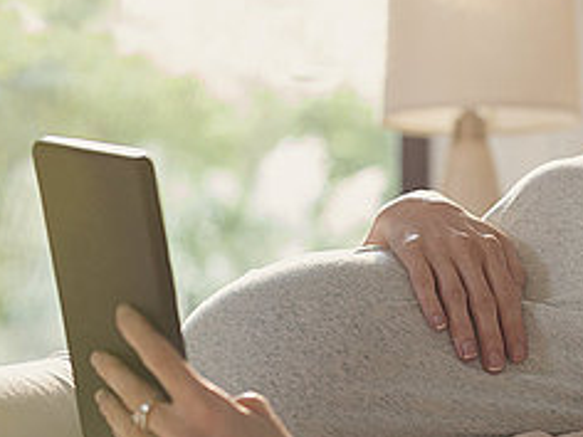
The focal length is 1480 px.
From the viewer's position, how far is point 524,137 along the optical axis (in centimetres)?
336

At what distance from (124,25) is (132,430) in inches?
112

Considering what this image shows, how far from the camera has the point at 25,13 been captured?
3.76 metres

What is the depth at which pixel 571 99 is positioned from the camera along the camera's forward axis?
2.77 meters

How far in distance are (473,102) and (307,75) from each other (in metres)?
1.21

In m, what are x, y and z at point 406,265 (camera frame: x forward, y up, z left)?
(1.45, -0.05, -0.11)

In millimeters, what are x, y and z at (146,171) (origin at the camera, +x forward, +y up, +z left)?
(1009, 32, 98)

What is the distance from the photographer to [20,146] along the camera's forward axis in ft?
12.2

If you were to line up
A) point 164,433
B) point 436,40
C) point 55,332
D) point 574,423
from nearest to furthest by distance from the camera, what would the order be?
1. point 164,433
2. point 574,423
3. point 436,40
4. point 55,332

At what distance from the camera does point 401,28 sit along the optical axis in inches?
110

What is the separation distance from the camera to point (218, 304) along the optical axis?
1.48 meters

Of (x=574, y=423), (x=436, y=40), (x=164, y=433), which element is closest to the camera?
(x=164, y=433)

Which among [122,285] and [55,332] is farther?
[55,332]

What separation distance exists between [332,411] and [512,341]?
18 cm

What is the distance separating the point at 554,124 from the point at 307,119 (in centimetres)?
111

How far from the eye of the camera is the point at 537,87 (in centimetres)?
273

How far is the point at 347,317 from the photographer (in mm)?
1402

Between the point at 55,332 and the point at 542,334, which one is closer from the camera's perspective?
the point at 542,334

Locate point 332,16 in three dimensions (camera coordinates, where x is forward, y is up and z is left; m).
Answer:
(3.81, 0.51, -0.10)

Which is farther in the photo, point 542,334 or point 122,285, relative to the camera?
point 542,334

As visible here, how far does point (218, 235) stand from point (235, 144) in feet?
0.81

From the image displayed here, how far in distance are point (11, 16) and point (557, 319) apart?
2.60 m

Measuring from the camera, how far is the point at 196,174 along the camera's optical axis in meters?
3.89
